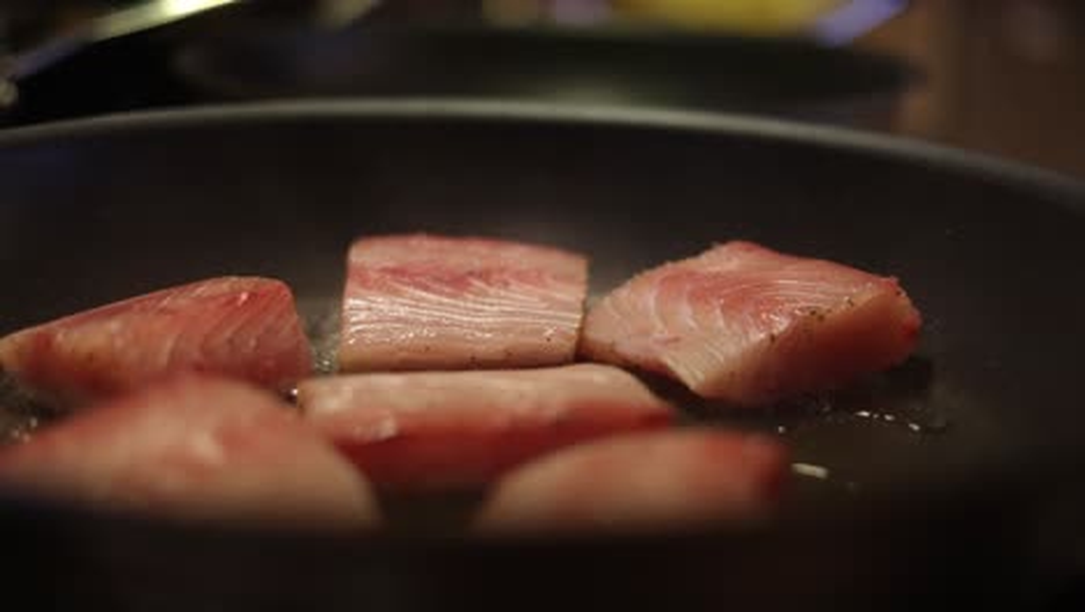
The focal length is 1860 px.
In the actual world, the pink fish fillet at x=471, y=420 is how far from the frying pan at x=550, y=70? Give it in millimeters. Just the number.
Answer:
310
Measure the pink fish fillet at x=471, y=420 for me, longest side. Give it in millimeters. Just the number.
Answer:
76
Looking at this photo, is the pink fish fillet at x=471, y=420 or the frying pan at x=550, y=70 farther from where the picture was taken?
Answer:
frying pan
